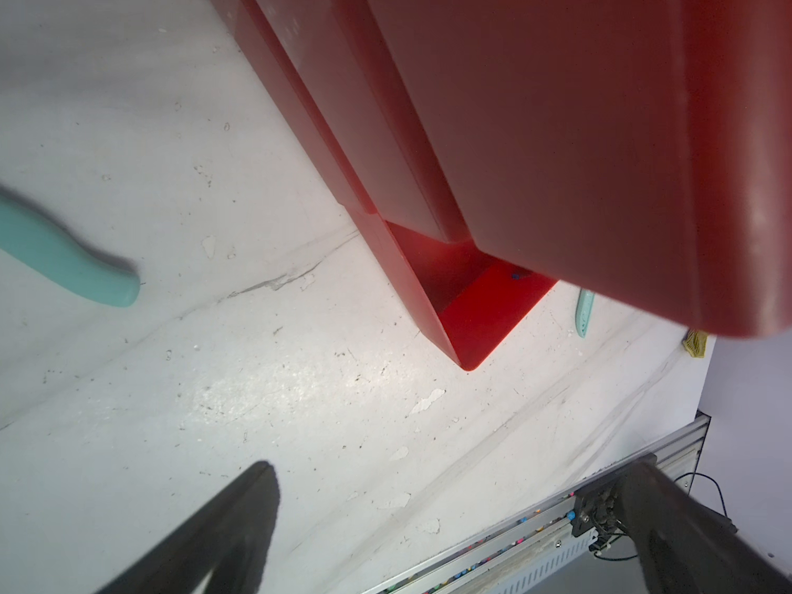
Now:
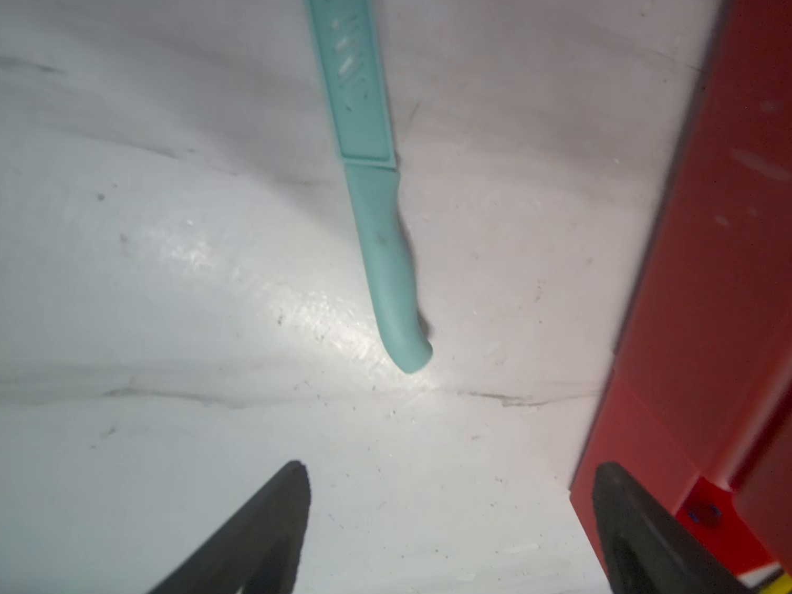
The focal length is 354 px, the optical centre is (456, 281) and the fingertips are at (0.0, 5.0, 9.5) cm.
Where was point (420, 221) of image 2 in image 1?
[19, 175]
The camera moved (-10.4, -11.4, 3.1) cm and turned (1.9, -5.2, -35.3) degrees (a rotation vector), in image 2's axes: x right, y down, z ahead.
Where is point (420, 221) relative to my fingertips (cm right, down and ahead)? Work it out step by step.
Match in image 1: (19, 175)
Lens distortion: small
With the camera's turn undone = (19, 175) rotated by (-1.9, 5.2, 35.3) degrees = (216, -4)
Disparity in y = -4 - 221 = -225 px
Pixels from centre = -4 - 281 = -285 px
Depth = (focal length * move down - pixels from centre * move ahead) / disparity = (354 * (-11.4) - (-285) * 3.1) / (-225) = (-4035.6 - (-883.5)) / (-225) = -3152.1 / (-225) = 14.0 cm
Right of the camera ~ -1.4 cm
Down from the camera ~ -2.2 cm
From the fingertips = (right, down, depth) - fingertips = (-1.4, -2.2, 14.0) - (0.0, 5.0, 9.5) = (-1.4, -7.2, 4.5) cm
If I closed now, would that point be between the fingertips? no
